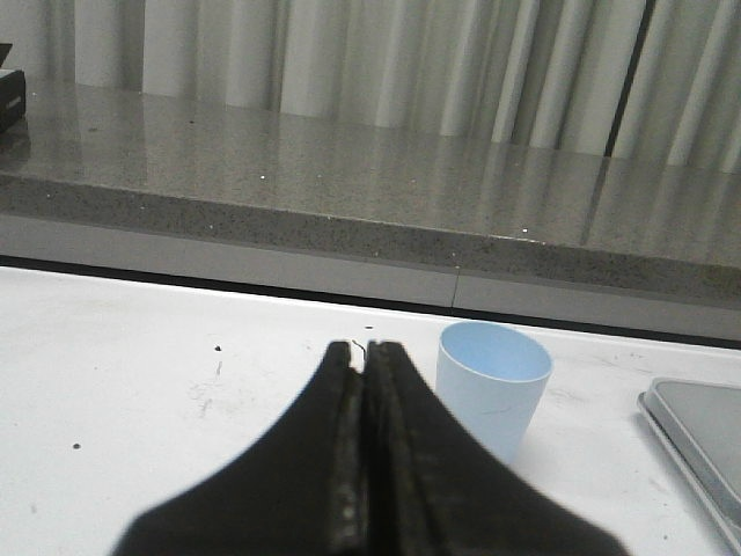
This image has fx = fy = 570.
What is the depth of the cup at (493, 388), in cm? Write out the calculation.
Physical size ≈ 6.7 cm
Endpoints: (437, 364), (536, 407)
Size in the image = √((536 - 437)² + (407 - 364)²) = 108 px
Distance = focal length · physical size / size in the image = 570 · 6.7 / 108 = 35.4 cm
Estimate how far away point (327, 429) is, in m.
0.084
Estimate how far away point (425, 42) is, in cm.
114.1
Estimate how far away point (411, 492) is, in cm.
7.1
